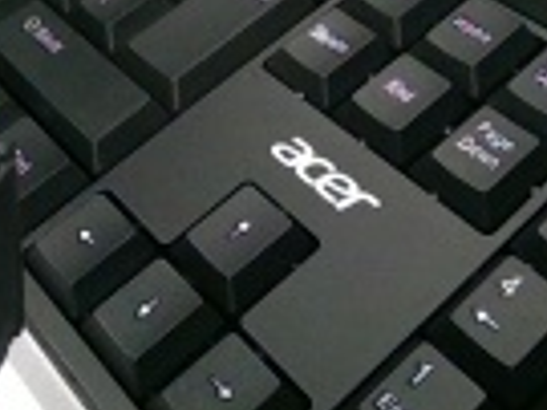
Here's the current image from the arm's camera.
pixel (447, 54) → pixel (160, 176) length (cm)	5.6
distance from camera to pixel (160, 176) (cm)	15.9
pixel (411, 107) z-depth (cm)	15.2
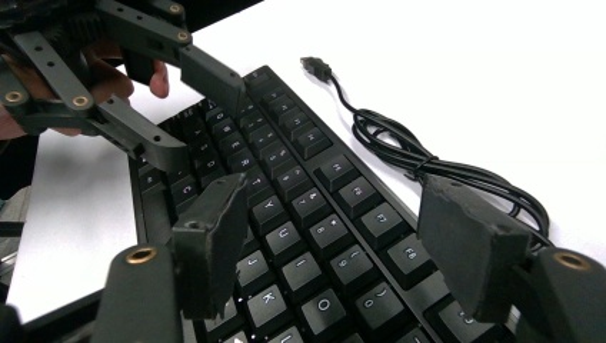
pixel (123, 116) → pixel (528, 160) length (cm)	19.7
distance from camera to pixel (203, 289) (cm)	6.4
pixel (542, 235) z-depth (cm)	12.8
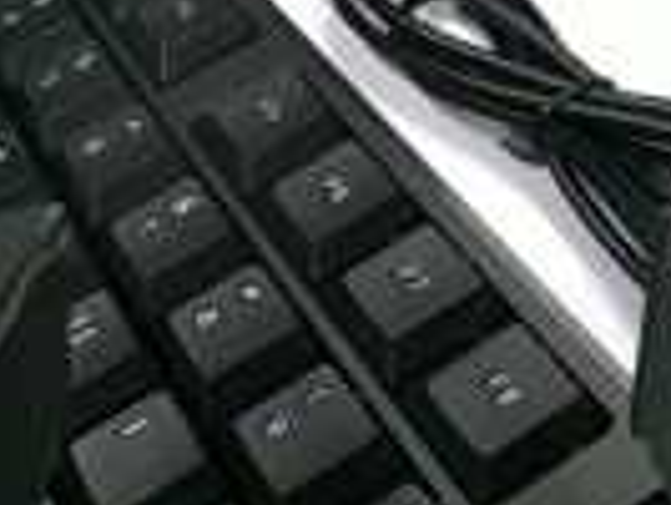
pixel (290, 68) → pixel (290, 194) length (cm)	2.6
distance from camera to pixel (290, 194) (cm)	15.4
pixel (421, 209) z-depth (cm)	15.3
